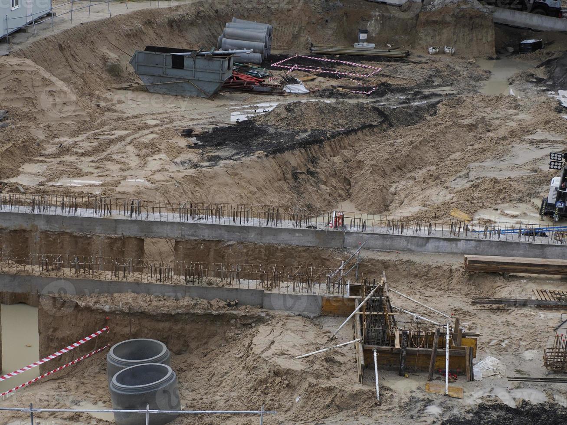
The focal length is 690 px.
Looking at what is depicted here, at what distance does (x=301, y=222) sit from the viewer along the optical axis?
61.8 ft

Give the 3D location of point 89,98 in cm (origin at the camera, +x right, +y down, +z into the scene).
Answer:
(-822, -482, 2898)

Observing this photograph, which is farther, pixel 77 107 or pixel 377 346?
pixel 77 107

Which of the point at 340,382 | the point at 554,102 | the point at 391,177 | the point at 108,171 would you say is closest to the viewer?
the point at 340,382

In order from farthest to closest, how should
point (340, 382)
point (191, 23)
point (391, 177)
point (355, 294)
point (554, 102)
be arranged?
point (191, 23)
point (554, 102)
point (391, 177)
point (355, 294)
point (340, 382)

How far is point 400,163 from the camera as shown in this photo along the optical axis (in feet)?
87.9

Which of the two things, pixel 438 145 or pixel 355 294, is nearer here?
pixel 355 294

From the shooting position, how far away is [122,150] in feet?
79.2

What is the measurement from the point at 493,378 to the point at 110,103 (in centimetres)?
2092

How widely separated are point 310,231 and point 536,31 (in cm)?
3016

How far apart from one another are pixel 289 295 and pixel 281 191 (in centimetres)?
862

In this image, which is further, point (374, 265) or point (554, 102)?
point (554, 102)

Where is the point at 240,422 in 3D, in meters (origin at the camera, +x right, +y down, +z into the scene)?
(-0.78, 3.87, 12.62)

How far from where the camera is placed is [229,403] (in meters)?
13.5

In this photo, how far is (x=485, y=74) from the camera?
3731 cm

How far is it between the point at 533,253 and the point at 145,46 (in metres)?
23.7

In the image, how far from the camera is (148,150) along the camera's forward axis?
24.1m

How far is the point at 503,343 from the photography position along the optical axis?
14609mm

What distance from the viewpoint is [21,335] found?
17.1m

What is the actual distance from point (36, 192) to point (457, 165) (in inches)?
598

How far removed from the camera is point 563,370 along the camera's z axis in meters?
13.5

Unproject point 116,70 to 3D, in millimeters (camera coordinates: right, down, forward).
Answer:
(-7796, -6669, 32062)

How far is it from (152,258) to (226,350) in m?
4.58
